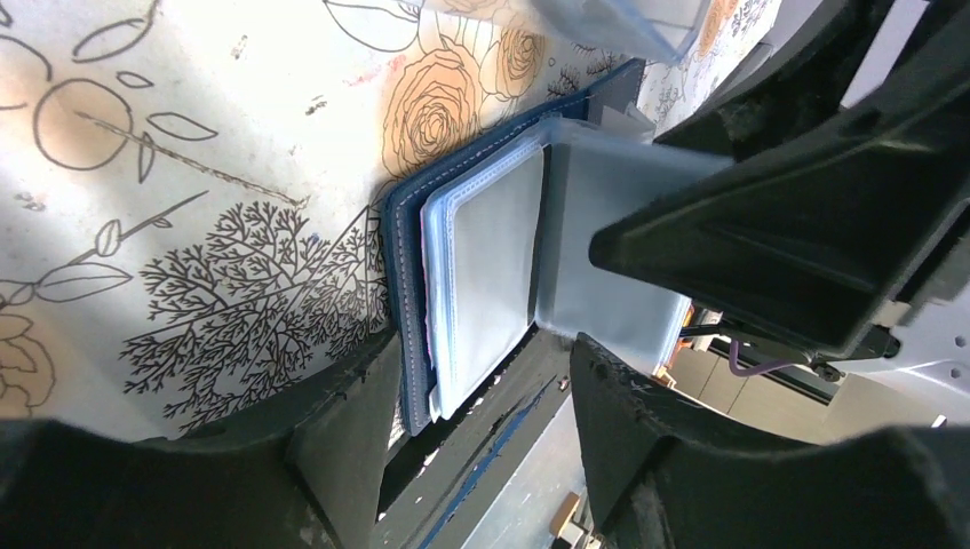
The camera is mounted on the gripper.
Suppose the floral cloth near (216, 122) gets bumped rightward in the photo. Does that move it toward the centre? yes
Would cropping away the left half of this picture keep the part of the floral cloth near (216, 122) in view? no
